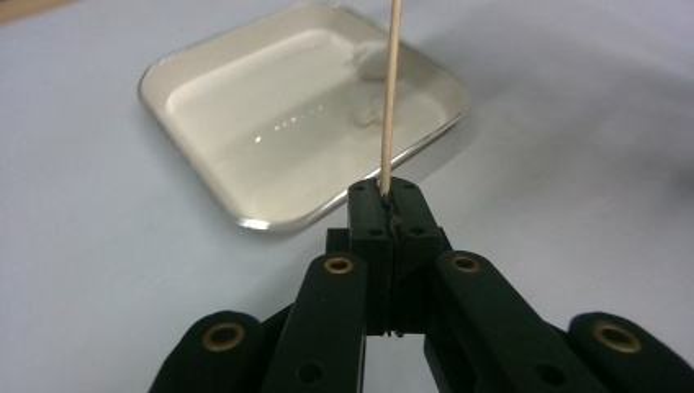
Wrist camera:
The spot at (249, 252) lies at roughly 16.5 cm from the camera.
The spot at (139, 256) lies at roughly 16.5 cm from the camera.
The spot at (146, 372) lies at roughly 13.7 cm from the camera.
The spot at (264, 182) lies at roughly 18.7 cm from the camera.
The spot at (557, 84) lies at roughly 23.3 cm from the camera.
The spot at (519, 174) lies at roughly 19.1 cm from the camera.
